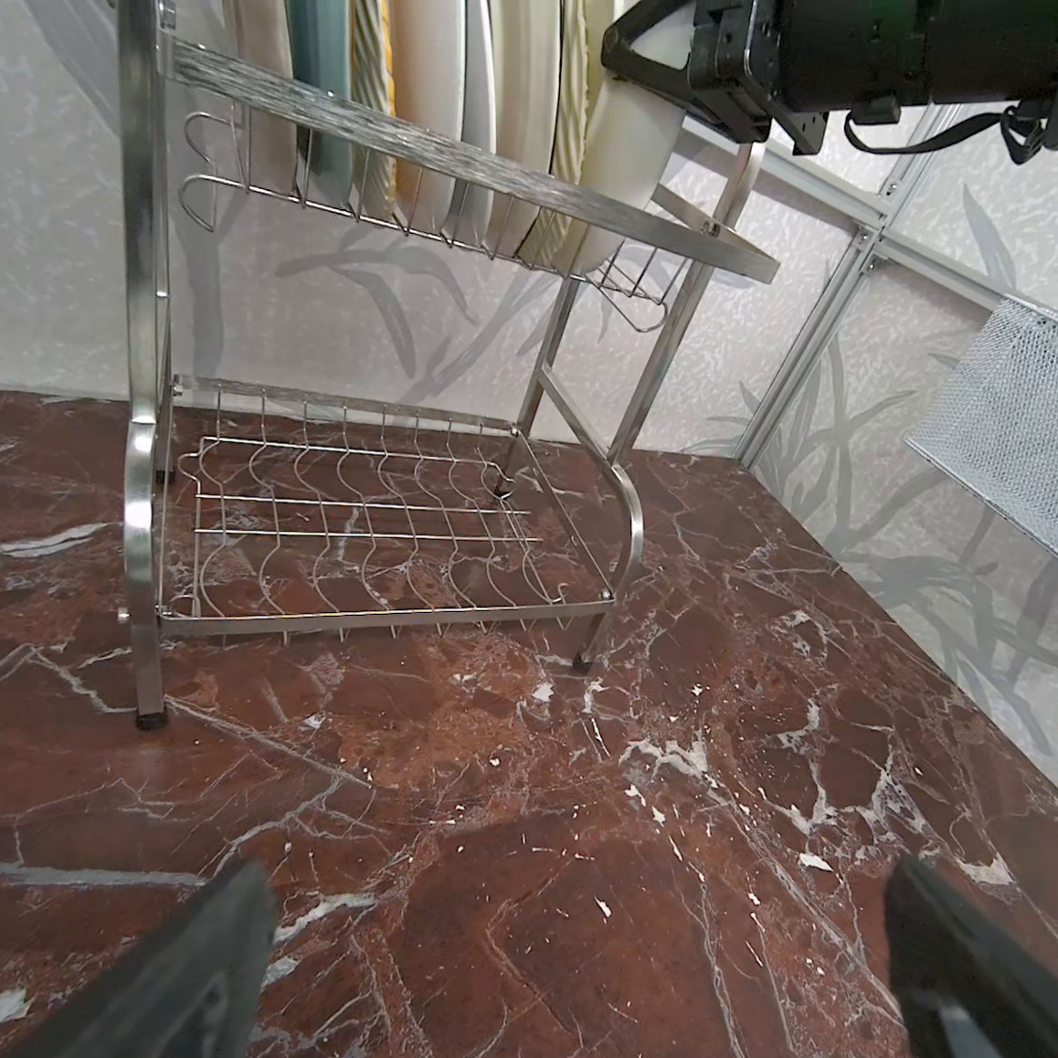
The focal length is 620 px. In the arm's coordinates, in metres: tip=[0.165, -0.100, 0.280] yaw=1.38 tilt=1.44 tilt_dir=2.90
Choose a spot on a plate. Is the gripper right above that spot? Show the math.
Plate: at (421, 62)
Where the gripper would land: below the image
Offset right in the image ≈ -0.094 m
Offset up in the image ≈ 0.262 m
Image right, in the arm's axes = (cos(yaw), sin(yaw)) = (cos(1.38), sin(1.38)) = (0.190, 0.982)
Image up, in the arm's axes = (-sin(yaw), cos(yaw)) = (-0.982, 0.190)
Move = offset right · image right + offset up · image up = -0.094 · (0.190, 0.982) + 0.262 · (-0.982, 0.190) = (-0.275, -0.043) m
New position = tip + move = (0.165, -0.100) + (-0.275, -0.043) = (-0.110, -0.143) m
Distance to move = √((-0.275)² + (-0.043)²) = 0.278 m
Lined up (within 0.02 m)? 0.278 ≥ 0.02, so no
